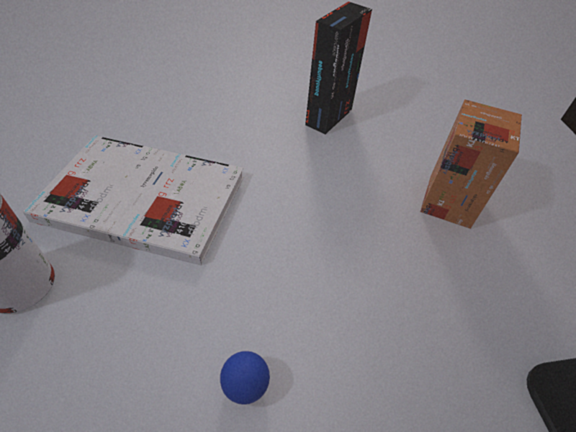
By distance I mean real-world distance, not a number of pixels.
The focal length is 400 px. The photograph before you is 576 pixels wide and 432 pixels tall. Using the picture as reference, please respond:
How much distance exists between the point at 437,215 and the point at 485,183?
76 millimetres

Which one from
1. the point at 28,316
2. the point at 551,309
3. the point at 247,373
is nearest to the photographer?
the point at 247,373

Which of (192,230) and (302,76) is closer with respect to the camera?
(192,230)

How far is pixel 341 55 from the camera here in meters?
0.52

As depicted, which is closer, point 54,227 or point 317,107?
point 54,227

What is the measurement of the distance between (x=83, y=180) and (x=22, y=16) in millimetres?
554

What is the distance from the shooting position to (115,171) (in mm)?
502

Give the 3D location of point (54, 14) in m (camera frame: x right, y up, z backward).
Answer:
(-0.481, 0.416, -0.819)

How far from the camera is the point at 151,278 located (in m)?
0.42

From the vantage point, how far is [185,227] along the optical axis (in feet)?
1.47

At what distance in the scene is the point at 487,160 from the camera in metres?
0.42

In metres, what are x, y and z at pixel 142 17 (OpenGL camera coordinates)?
(-0.302, 0.414, -0.829)

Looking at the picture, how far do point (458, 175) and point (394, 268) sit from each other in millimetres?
127

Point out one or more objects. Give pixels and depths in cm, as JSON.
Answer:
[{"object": "book", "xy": [140, 199], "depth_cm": 47.4}, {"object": "box", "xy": [336, 65], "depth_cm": 51.9}, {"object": "ball", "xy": [245, 377], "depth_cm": 32.2}]

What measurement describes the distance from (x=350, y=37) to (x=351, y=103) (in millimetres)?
130

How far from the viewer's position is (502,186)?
1.797 ft

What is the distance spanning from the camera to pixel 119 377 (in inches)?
14.05

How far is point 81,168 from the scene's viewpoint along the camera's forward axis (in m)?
0.50
